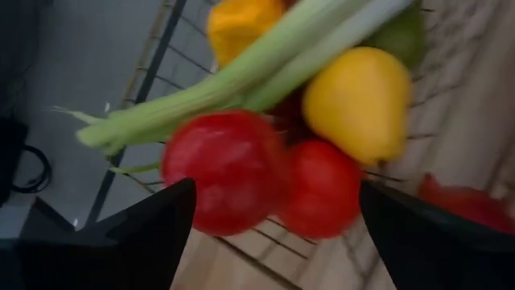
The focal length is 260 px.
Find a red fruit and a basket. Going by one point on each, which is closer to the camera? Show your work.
Red fruit: at (226, 151), depth ≈ 13.9 cm
Basket: at (456, 40), depth ≈ 24.3 cm
Comparison: 13.9 < 24.3
Closer to the camera: red fruit
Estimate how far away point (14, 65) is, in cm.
183.8
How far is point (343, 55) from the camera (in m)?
0.173
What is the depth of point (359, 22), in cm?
16.0
